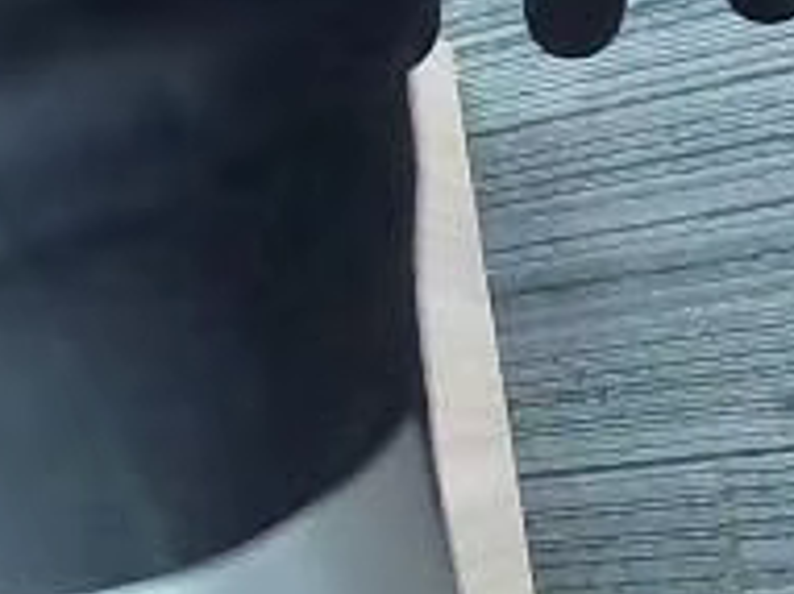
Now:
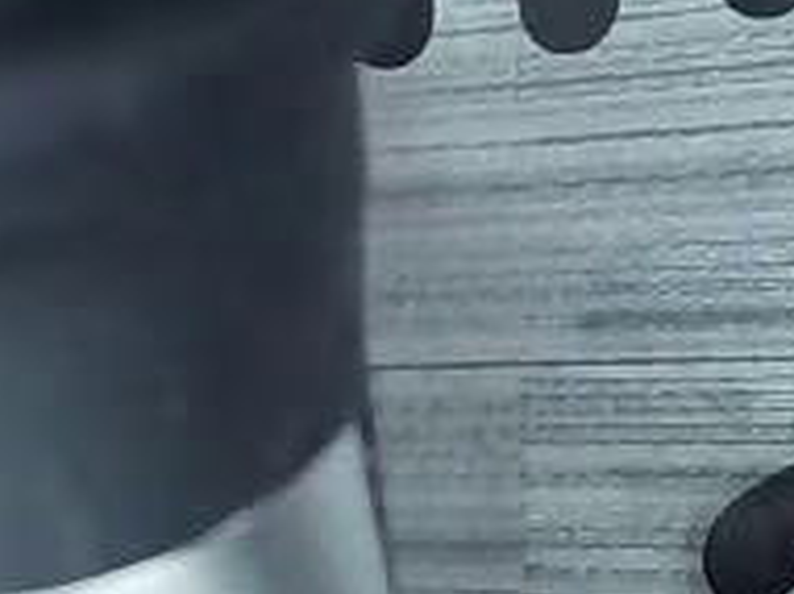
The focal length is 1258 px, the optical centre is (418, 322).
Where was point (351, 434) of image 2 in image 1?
on the gripper
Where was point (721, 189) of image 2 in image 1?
out of view
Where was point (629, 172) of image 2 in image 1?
out of view
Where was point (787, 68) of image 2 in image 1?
out of view
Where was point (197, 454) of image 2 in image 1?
on the gripper
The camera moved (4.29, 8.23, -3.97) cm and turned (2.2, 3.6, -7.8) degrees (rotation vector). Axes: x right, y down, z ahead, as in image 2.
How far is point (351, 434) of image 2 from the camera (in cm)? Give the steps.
Match in image 1: it moves with the camera, so can't triangulate
Depth by eye: about 6.6 cm
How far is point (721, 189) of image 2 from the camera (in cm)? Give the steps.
Match in image 1: out of view, so can't triangulate
Depth by eye: about 63.0 cm
